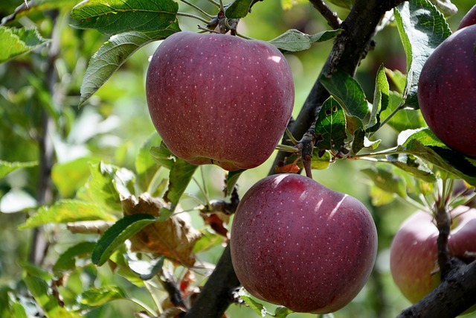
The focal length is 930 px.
To fit around the red apple at (219, 98), the fingers should spread 0.075 m.
Of the two, the red apple at (219, 98) and the curled dry leaf at (161, 231), the farther is the curled dry leaf.
The distance from the curled dry leaf at (161, 231) to the red apple at (219, 98) is 0.153 m.
